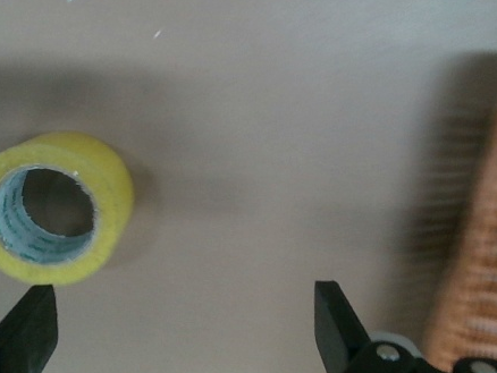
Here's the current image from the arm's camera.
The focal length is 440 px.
camera-to-tape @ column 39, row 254 distance: 0.32 m.
the tape lateral offset from jaws: 0.12 m to the left.
